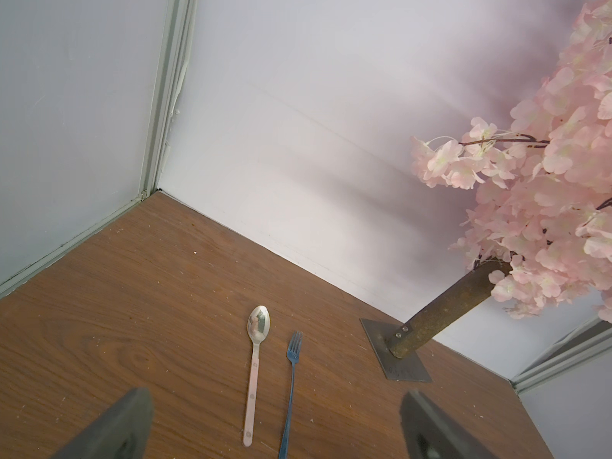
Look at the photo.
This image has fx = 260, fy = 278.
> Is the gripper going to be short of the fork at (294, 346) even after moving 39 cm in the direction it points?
No.
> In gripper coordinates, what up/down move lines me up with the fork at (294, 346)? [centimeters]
Go 29.4 cm down.
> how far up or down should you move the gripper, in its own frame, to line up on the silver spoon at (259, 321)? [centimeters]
It's 23.8 cm down.
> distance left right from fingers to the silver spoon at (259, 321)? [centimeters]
Maybe 2.6 cm to the left.
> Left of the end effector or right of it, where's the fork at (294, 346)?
Right, judging by the image.
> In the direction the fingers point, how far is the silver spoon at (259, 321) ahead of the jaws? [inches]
Approximately 12.0 in.
